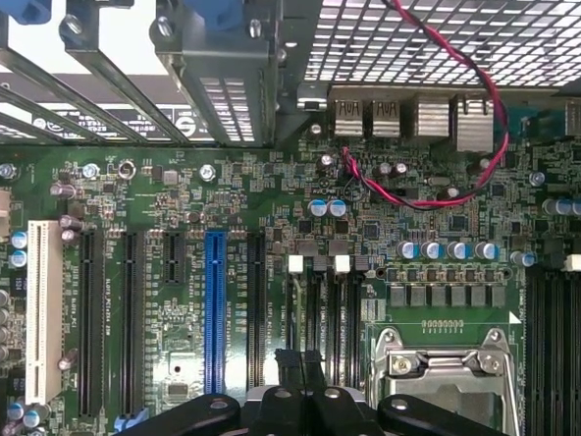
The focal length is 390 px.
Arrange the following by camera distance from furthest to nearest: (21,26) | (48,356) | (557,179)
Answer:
(557,179), (48,356), (21,26)

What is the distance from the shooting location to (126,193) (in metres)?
0.19

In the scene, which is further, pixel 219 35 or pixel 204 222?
pixel 204 222

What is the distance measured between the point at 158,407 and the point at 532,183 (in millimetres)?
224

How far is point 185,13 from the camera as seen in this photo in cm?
8.5

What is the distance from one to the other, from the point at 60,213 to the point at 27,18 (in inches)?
5.15

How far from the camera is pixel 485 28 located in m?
0.12

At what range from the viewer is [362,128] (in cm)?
18.4

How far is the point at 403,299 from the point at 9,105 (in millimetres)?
186

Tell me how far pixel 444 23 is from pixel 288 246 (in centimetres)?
11.9

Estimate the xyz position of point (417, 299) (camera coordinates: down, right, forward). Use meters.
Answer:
(0.041, 0.064, 0.195)

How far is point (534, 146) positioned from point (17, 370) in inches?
11.33

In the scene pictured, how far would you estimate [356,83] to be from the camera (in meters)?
0.16

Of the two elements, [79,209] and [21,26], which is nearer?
[21,26]

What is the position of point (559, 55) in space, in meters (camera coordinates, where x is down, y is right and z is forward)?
(-0.056, 0.093, 0.135)

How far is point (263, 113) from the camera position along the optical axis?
137 millimetres

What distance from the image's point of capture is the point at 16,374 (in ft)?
0.61

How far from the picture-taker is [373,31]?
118 millimetres

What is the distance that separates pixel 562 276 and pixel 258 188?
0.16 metres

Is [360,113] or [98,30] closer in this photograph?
[98,30]

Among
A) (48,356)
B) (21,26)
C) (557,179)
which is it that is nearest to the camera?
(21,26)

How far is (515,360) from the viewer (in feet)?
0.67

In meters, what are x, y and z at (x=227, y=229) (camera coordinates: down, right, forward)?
(0.006, -0.032, 0.195)
